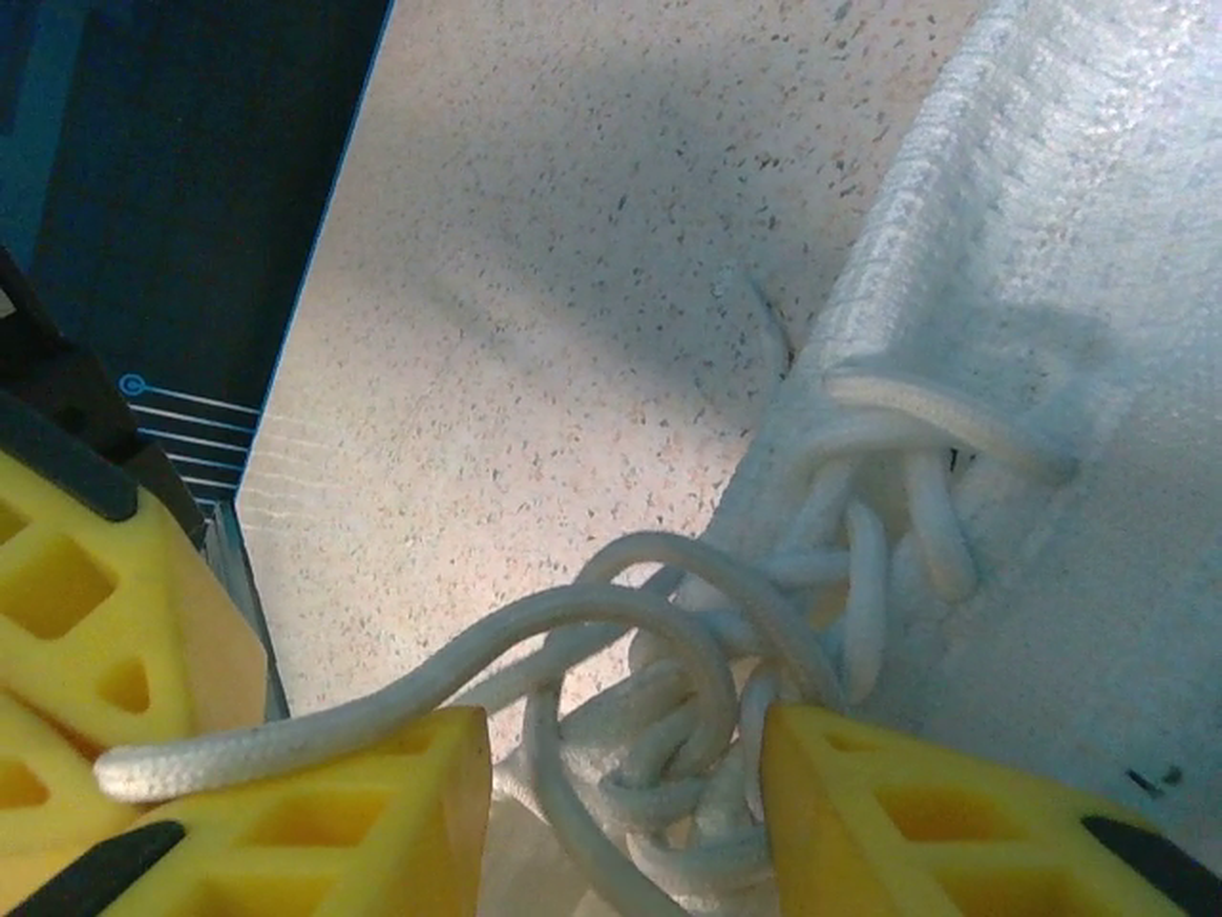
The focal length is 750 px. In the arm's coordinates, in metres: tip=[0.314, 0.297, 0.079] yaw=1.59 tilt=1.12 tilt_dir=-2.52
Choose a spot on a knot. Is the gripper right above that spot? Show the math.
Knot: at (688, 736)
Where the gripper would land: (667, 744)
Gap right in the picture ≈ 0.001 m
Gap up in the picture ≈ 0.001 m
Picture right, in the arm's axes = (cos(yaw), sin(yaw)) = (cos(1.59), sin(1.59)) = (-0.019, 1.000)
Picture up, in the arm's axes = (-sin(yaw), cos(yaw)) = (-1.000, -0.019)
Move = gap right · picture right + gap up · picture up = 0.001 · (-0.019, 1.000) + 0.001 · (-1.000, -0.019) = (-0.001, 0.001) m
New position = tip + move = (0.314, 0.297) + (-0.001, 0.001) = (0.313, 0.298) m
Distance to move = √((-0.001)² + 0.001²) = 0.001 m
Lined up (within 0.02 m)? 0.001 < 0.02, so yes
